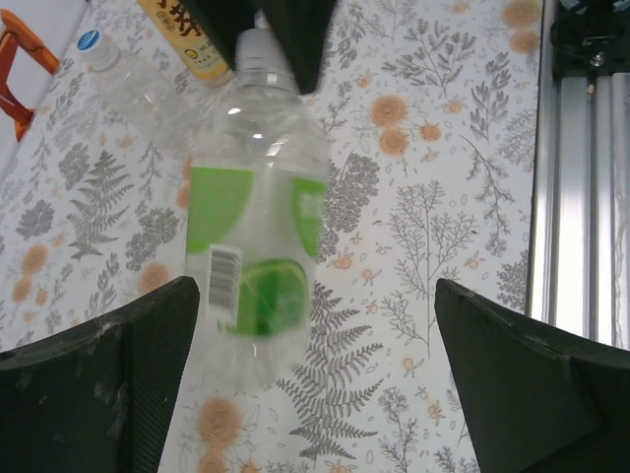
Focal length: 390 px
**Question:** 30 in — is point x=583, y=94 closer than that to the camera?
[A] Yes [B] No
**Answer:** A

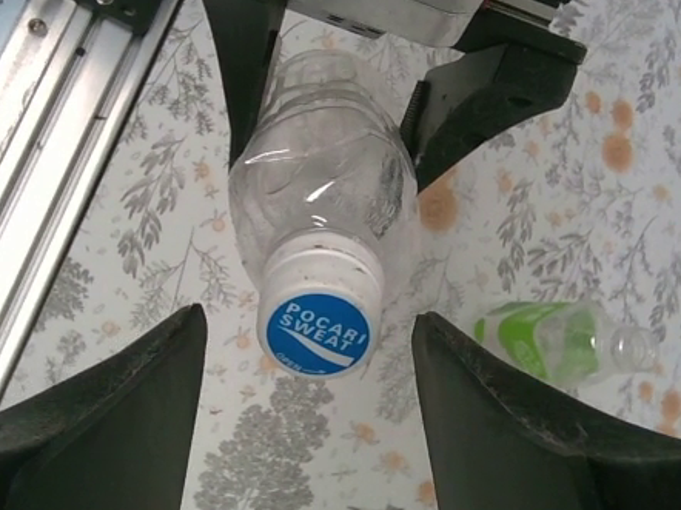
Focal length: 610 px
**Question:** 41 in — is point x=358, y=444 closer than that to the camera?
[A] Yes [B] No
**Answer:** A

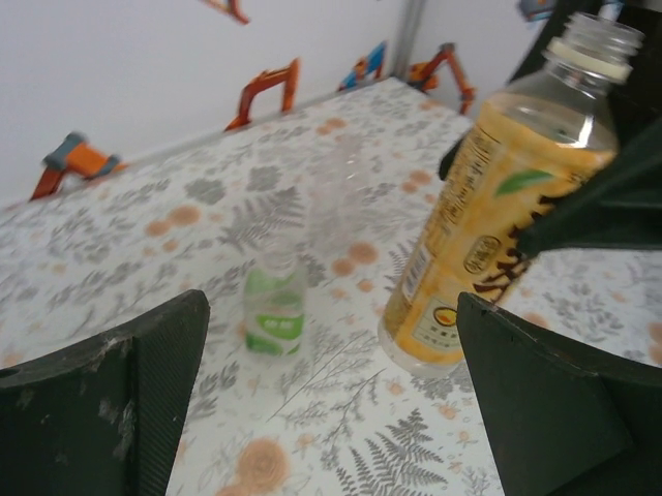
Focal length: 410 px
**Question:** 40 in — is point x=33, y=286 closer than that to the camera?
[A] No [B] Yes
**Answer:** B

